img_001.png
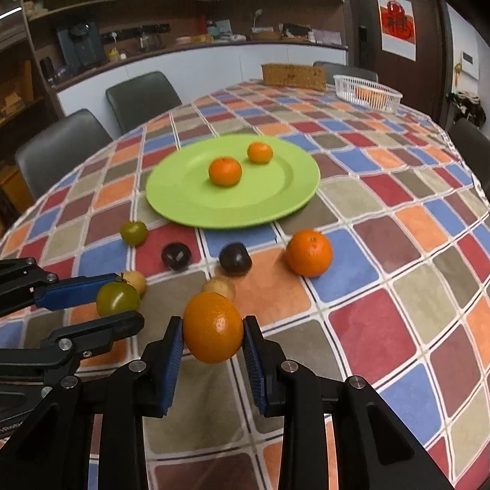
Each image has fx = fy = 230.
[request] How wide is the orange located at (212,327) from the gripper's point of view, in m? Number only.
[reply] 0.029
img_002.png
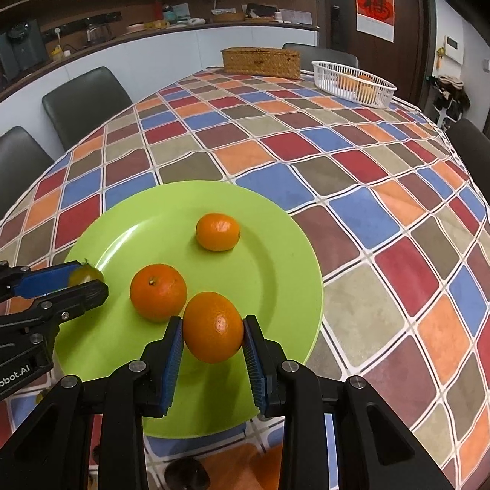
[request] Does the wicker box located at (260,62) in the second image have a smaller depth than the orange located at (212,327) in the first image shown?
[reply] Nope
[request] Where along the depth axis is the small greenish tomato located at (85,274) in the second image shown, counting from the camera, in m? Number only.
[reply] 0.149
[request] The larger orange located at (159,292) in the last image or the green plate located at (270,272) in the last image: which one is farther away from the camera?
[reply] green plate
